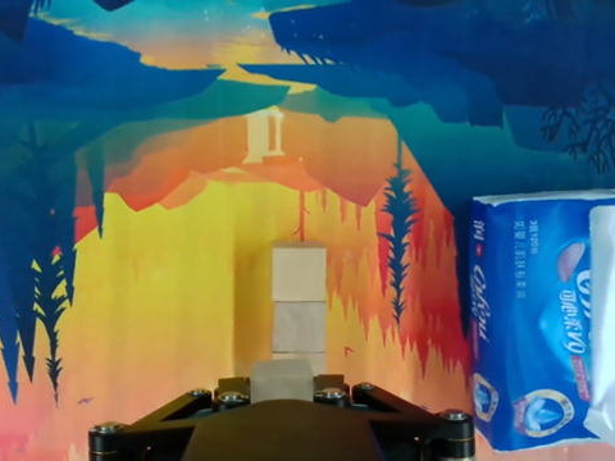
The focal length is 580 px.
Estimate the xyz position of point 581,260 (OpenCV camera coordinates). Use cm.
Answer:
(14.2, 1.6, 30.8)

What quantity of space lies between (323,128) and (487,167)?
10.0 cm

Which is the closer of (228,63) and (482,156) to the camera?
(228,63)

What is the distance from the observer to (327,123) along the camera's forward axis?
1.094ft

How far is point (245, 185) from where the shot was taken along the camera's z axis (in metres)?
0.332

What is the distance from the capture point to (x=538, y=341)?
1.017 ft

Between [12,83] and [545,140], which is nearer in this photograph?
[12,83]

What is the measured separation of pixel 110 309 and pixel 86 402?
59mm

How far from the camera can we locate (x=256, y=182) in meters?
0.333

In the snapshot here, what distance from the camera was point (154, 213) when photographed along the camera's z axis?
329mm

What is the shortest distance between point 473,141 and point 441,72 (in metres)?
0.044

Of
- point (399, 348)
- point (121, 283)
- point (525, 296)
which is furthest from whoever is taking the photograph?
point (399, 348)

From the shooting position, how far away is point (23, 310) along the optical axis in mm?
328

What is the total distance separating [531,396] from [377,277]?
10.4 centimetres

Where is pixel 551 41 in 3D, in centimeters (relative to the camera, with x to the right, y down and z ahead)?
(14.0, -10.8, 34.1)

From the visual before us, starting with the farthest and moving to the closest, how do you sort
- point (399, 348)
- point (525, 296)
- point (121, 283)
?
point (399, 348) → point (121, 283) → point (525, 296)

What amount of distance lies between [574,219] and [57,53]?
290mm

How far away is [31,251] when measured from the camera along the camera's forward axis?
32.5 centimetres

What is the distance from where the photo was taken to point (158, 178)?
0.327 metres

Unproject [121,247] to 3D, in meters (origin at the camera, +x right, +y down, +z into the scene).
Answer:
(-0.107, 0.010, 0.329)

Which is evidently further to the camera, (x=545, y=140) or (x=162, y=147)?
(x=545, y=140)

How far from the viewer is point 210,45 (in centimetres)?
32.1

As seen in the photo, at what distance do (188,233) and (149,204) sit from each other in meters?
0.028
